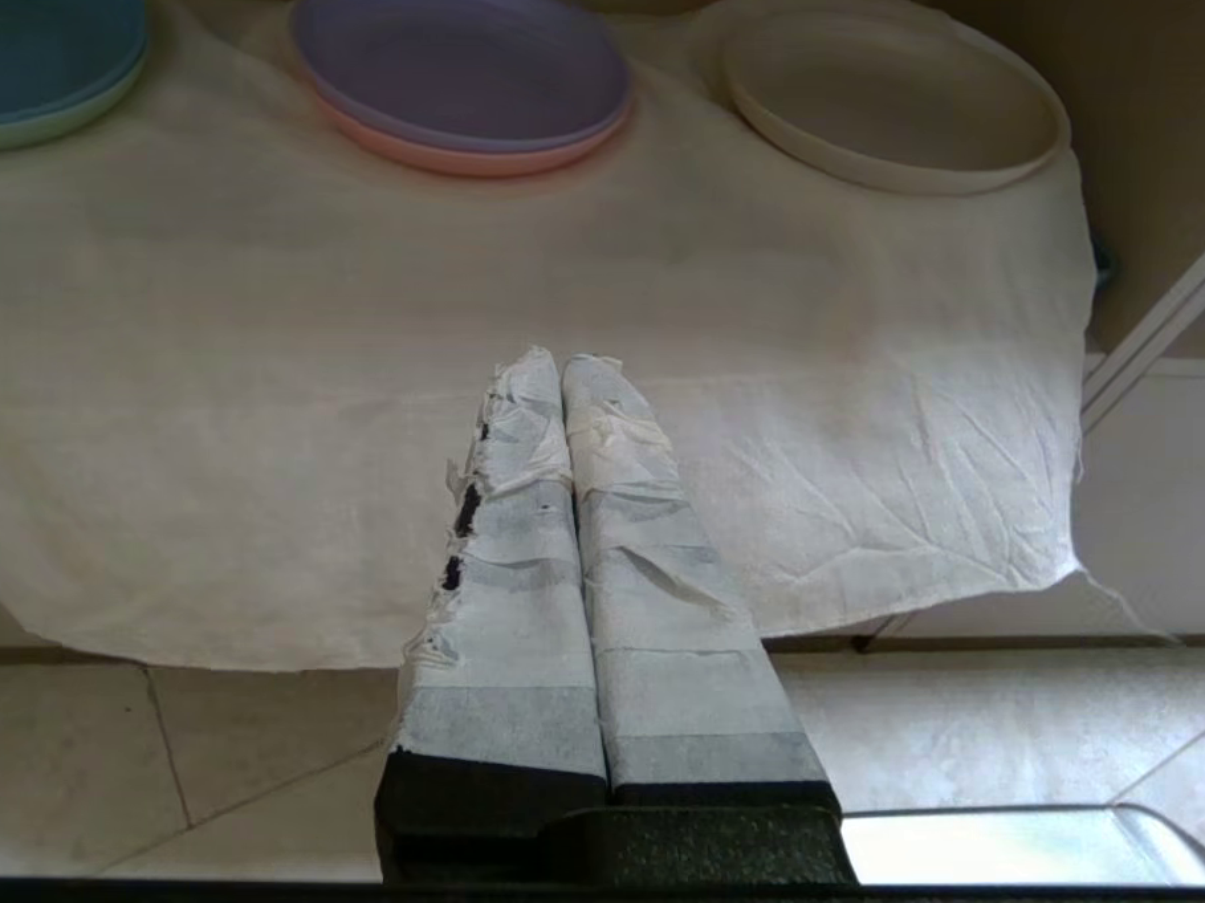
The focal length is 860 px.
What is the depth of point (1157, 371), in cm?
54.1
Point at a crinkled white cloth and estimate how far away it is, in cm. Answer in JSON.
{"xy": [142, 330], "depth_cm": 42.5}
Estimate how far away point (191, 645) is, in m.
0.463
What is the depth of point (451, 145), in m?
0.439
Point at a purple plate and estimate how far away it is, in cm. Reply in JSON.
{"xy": [471, 65], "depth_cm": 51.5}
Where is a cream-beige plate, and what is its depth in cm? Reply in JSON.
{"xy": [895, 98], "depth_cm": 54.4}
